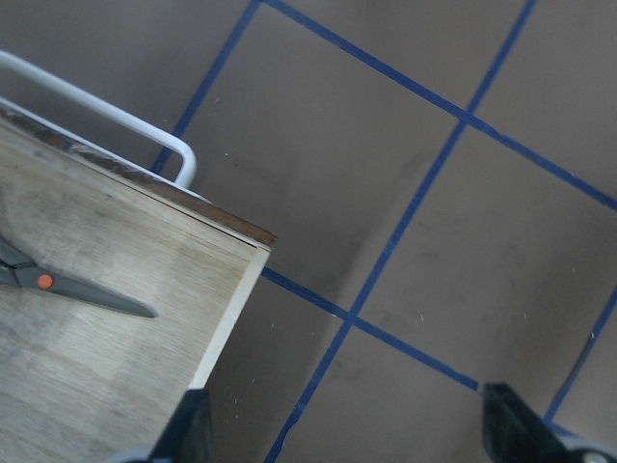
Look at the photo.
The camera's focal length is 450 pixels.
Measure point (457, 311) to point (443, 370), straight line. (Unit: centimetres) Leave out the unit. -> 6.4
What's the distance to point (457, 311) from the camera position? (Unit: centimetres) Leave out the unit. -> 46.2
Given point (104, 373) and point (146, 164), return the one farther from the camera. -> point (146, 164)
closer one? point (80, 424) / point (341, 353) -> point (80, 424)
Point (158, 98) — depth? (Unit: centimetres) Leave out the unit. -> 44.0
From this vantage point, how far off is point (443, 370)? (Unit: centimetres) Leave out the unit. -> 46.3
